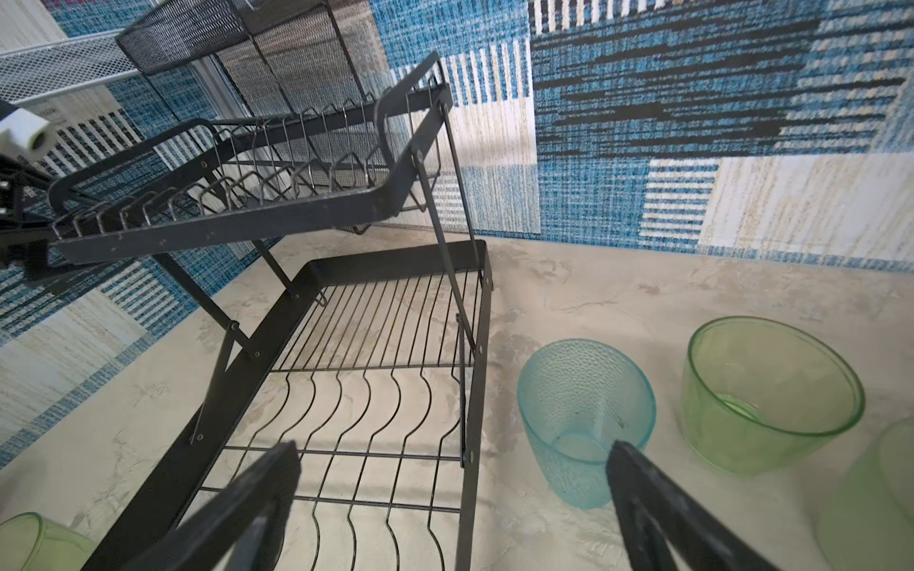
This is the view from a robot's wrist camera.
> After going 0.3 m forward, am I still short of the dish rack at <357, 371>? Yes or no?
No
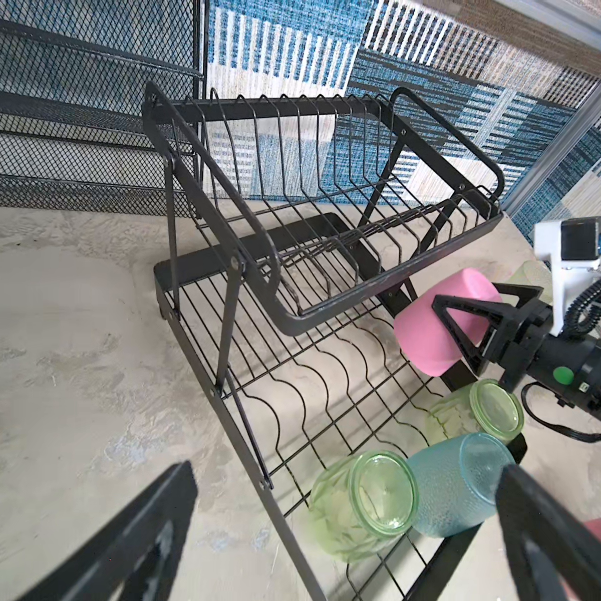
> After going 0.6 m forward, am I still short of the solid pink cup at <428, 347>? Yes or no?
No
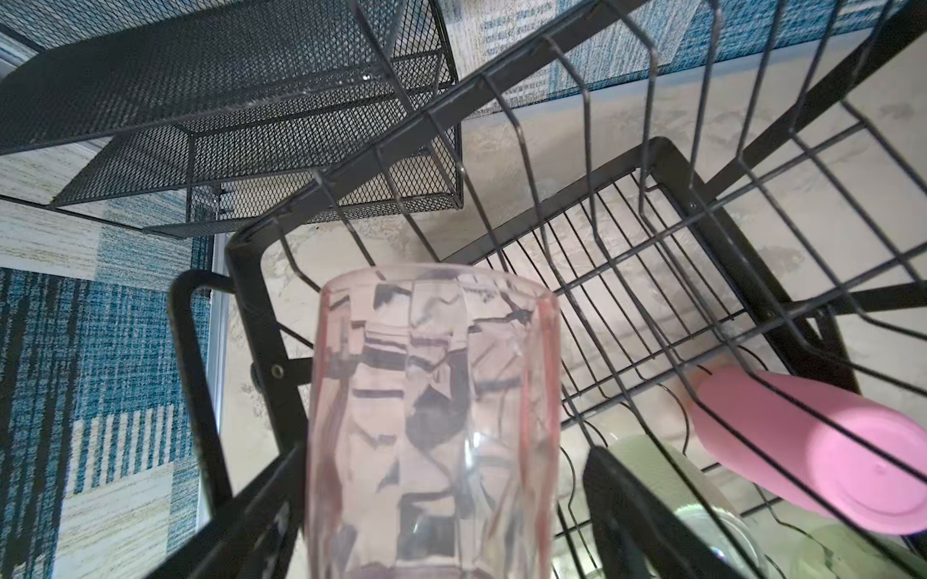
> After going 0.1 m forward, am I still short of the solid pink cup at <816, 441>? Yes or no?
No
